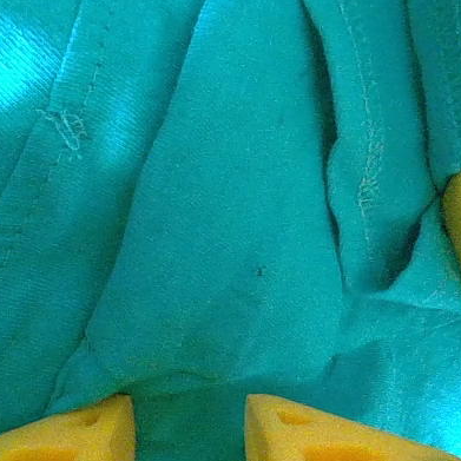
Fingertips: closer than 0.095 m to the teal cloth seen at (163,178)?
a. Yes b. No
a.
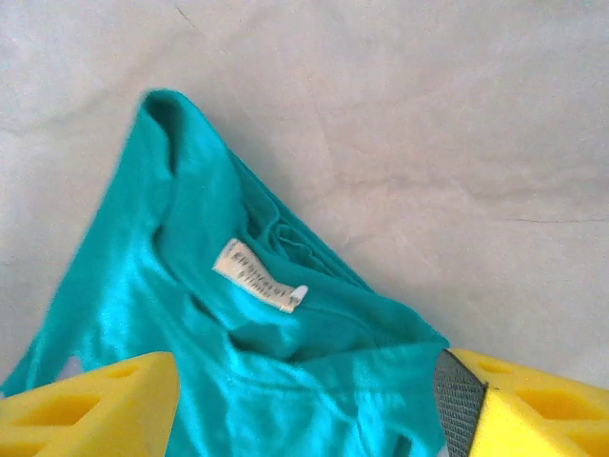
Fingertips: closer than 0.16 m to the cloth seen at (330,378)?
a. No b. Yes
b.
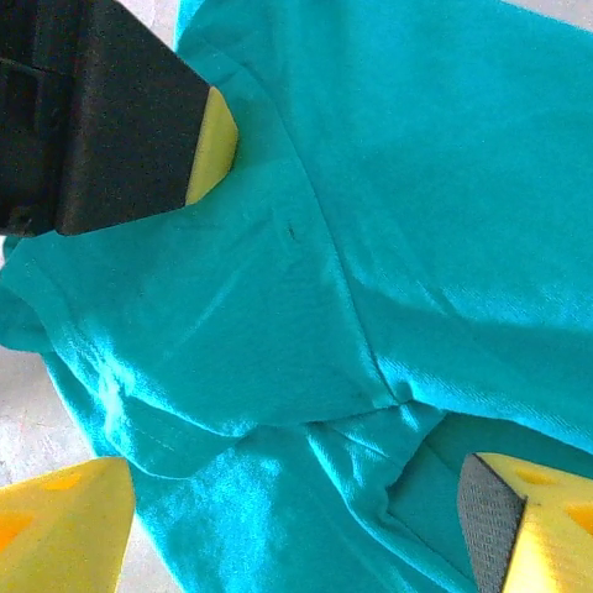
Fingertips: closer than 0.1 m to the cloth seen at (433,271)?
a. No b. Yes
b.
